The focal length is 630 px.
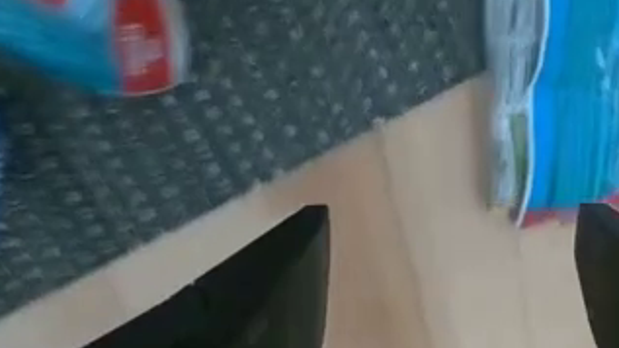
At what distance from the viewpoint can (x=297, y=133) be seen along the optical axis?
16.6 cm

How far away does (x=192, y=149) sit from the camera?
0.553 feet

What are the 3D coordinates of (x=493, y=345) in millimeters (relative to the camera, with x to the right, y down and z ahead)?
(54, 50, 185)

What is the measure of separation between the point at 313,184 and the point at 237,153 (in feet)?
0.07

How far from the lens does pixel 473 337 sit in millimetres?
185

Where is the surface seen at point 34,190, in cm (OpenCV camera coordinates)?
(-7.0, 0.4, 17.4)

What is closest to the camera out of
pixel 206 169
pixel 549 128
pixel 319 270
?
pixel 319 270

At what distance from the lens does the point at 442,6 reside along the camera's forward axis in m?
0.15

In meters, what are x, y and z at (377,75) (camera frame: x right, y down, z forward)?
(0.018, -0.025, 0.160)

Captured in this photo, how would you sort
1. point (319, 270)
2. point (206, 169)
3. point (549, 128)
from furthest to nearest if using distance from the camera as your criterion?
point (206, 169) → point (549, 128) → point (319, 270)

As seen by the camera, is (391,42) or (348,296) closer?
(391,42)

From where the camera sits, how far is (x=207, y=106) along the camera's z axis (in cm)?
16.5

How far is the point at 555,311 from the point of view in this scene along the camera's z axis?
181 mm

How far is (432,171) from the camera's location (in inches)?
6.63

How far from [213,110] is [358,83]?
0.04m

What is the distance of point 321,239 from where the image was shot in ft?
0.32

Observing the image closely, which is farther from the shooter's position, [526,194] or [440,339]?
[440,339]

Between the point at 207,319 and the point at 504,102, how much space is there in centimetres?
10.9

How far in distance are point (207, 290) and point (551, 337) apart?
140mm

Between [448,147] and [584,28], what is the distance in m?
0.05

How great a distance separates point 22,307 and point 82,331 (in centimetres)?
1.7

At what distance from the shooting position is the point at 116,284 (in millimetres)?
182
